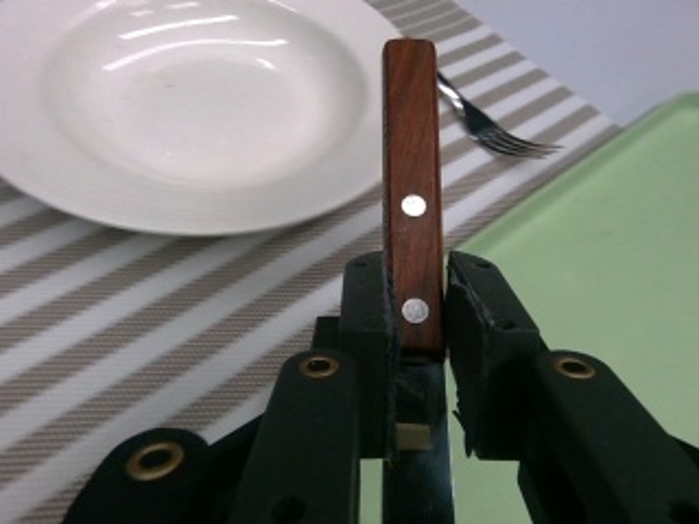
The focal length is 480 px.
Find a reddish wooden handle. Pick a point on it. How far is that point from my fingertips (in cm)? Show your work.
Where the fingertips would meet: at (416, 293), depth ~ 11.4 cm
Reddish wooden handle: at (411, 228), depth ~ 10.0 cm
Ahead = object depth - fingertip depth = 10.0 - 11.4 = -1.4 cm
Right of the fingertips ~ -0.2 cm
Down from the fingertips ~ -1.5 cm
Straight-line distance = sqrt(ahead**2 + right**2 + down**2) = sqrt((-1.4)**2 + (-0.2)**2 + (-1.5)**2) = 2.1 cm
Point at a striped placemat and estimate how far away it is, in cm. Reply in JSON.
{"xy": [101, 332], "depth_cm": 18.1}
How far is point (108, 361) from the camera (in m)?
0.176
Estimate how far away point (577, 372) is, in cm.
7.1
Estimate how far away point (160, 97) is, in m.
0.247
